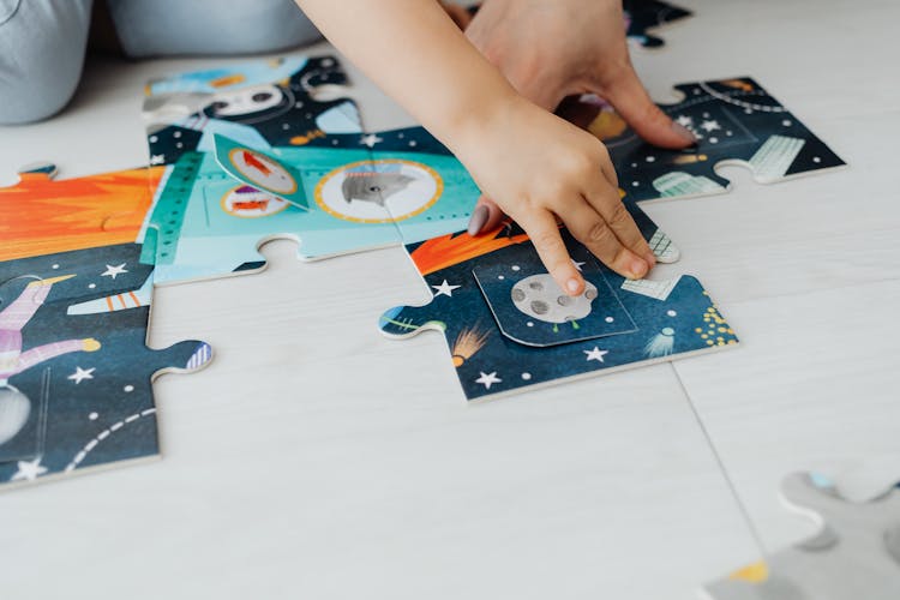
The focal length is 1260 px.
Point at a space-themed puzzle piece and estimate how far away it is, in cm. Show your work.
Position in the image: (545, 321)
Edges: (387, 311), (735, 335)
Apparent size = sqrt((735 - 387)**2 + (335 - 311)**2) = 349 px
Real size ~ 15.5 cm
Depth = focal length * real size / apparent size = 1260 * 15.5 / 349 = 56.0 cm
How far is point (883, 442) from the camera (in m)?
0.515
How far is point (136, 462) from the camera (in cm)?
51.3
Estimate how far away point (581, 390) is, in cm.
53.6
